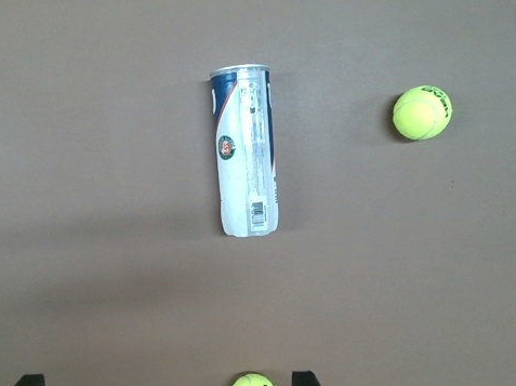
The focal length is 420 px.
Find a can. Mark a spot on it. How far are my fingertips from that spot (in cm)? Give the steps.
Where the fingertips would meet: pixel (169, 378), depth ~ 16.4 cm
Can: pixel (243, 141), depth ~ 50.8 cm
Forward = object depth - fingertip depth = 50.8 - 16.4 = 34.4 cm
Right of the fingertips ~ 6.7 cm
Down from the fingertips ~ -16.3 cm
Distance = sqrt(forward**2 + right**2 + down**2) = sqrt(34.4**2 + 6.7**2 + (-16.3)**2) = 38.7 cm
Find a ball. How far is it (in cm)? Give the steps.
Location: (424, 106)
Edges: (422, 85), (422, 138)
Size in the image = 138 - 85 = 53 px
Real size ~ 6.4 cm
Distance = focal length * real size / size in the image = 420 * 6.4 / 53 = 50.7 cm
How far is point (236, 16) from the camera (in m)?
0.547
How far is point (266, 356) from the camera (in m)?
0.632
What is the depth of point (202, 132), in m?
0.577
